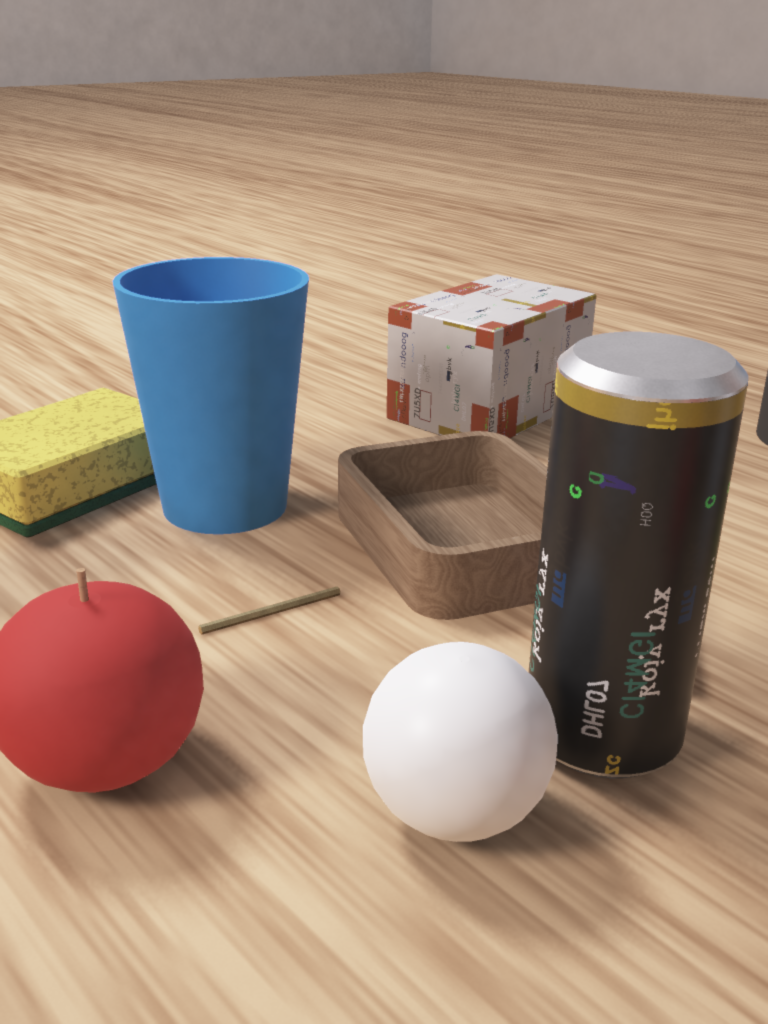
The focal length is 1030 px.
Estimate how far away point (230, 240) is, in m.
1.071
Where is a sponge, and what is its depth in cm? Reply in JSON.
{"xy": [71, 460], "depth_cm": 47.9}
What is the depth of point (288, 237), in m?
1.089
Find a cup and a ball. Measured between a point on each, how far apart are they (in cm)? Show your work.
Cup: pixel (216, 383), depth ≈ 43.8 cm
Ball: pixel (460, 741), depth ≈ 27.5 cm
Difference across the image ≈ 14.7 cm
Depth difference = 43.8 - 27.5 = 16.3 cm
Distance = √(difference across the image² + depth difference²) = √(14.7² + 16.3²) = 21.9 cm
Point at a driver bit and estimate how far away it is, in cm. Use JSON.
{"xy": [268, 610], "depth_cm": 41.5}
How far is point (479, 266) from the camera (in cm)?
98.2
